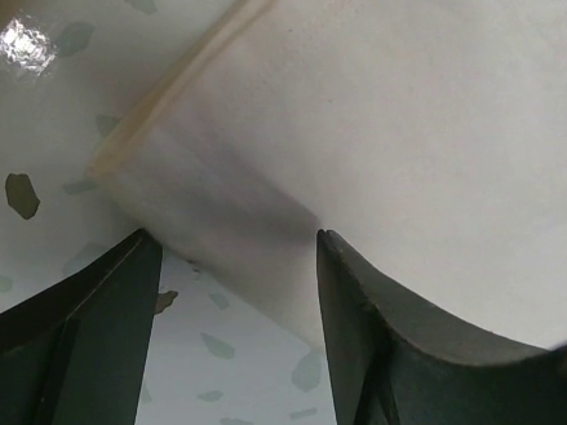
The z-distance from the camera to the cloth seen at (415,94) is 15.0 cm.
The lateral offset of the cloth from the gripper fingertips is 5.3 cm to the right.
